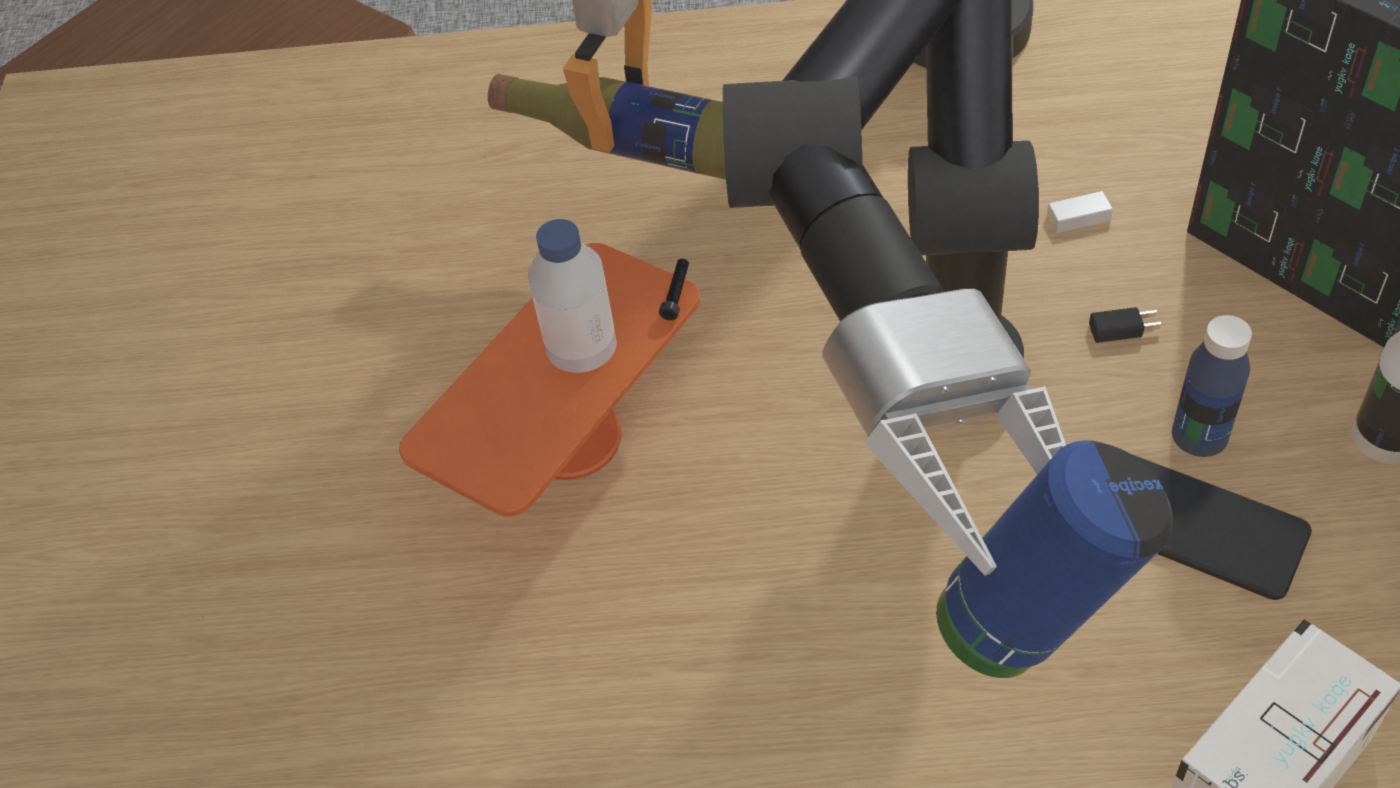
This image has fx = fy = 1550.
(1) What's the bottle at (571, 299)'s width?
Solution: About 5.2 centimeters
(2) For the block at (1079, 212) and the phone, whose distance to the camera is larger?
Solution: The block
